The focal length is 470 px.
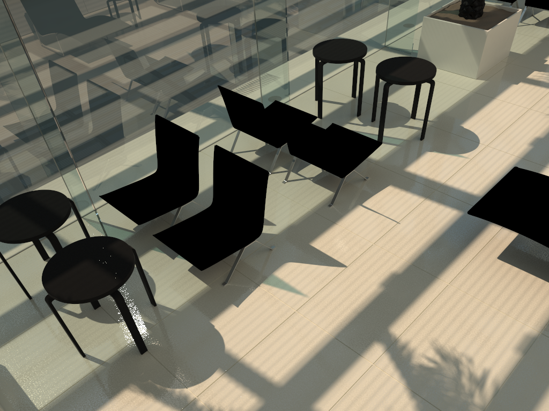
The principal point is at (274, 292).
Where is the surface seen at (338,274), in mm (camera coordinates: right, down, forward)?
(592, -164, 4355)

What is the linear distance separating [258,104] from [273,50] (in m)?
1.18

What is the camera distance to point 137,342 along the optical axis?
12.3 ft

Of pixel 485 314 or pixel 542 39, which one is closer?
pixel 485 314

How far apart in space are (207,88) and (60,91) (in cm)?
177

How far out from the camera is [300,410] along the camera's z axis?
346 centimetres

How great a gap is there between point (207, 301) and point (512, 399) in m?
2.58

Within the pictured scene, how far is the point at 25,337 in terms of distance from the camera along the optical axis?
408 centimetres

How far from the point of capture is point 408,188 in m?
5.15

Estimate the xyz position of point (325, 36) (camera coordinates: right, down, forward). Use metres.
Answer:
(0.72, -3.58, 6.54)

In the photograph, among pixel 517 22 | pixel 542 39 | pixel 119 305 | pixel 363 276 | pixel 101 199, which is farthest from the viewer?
pixel 542 39

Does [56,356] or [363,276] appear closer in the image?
[56,356]

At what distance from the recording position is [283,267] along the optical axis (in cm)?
445

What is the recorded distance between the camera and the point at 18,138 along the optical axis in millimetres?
4265

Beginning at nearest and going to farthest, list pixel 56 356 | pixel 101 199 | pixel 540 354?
pixel 540 354
pixel 56 356
pixel 101 199

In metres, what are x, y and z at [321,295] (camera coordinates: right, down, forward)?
(0.42, 0.03, 4.19)

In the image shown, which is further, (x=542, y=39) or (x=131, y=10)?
(x=542, y=39)

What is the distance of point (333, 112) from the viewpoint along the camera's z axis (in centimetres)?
637

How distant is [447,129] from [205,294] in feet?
12.7

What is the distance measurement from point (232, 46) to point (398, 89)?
256 cm

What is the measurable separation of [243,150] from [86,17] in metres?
2.23

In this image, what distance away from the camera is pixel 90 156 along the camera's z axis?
4.87m

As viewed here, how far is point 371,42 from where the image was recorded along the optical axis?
7.36 metres
